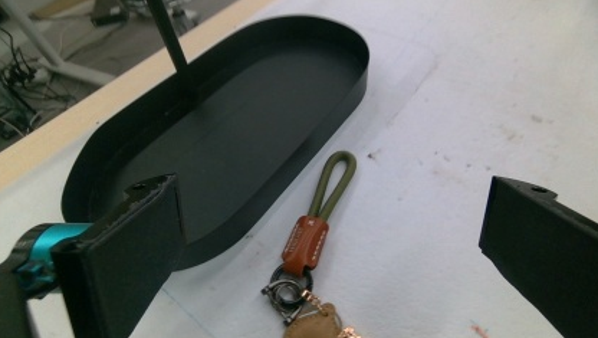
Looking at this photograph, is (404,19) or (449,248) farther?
(404,19)

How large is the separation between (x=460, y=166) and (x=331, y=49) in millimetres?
184

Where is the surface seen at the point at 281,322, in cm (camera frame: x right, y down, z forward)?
(-1.1, 9.2, 18.5)

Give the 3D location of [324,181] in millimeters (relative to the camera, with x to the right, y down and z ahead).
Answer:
(19, 10, 234)

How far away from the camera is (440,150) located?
0.251 metres

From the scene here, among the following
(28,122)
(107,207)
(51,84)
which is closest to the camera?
(107,207)

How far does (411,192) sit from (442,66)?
158mm

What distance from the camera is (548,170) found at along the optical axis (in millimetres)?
231

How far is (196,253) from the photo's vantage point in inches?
7.82

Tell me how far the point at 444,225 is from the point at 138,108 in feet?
0.874

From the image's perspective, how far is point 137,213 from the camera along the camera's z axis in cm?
6.7

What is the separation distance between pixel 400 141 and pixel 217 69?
0.202 m

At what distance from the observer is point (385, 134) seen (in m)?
0.267

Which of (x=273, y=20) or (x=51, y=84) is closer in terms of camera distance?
(x=273, y=20)

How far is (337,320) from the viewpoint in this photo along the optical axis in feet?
0.597

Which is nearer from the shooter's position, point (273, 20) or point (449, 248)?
point (449, 248)

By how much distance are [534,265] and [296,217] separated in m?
0.162

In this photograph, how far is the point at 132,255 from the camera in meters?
0.065

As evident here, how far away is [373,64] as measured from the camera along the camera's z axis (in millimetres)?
325

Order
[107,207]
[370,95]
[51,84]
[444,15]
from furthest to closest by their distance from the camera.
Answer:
[51,84], [444,15], [370,95], [107,207]

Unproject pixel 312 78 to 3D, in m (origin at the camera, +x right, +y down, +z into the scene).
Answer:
(0.014, -0.092, 0.317)

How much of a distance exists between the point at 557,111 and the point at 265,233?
26.7cm

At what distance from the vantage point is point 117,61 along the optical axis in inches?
68.69
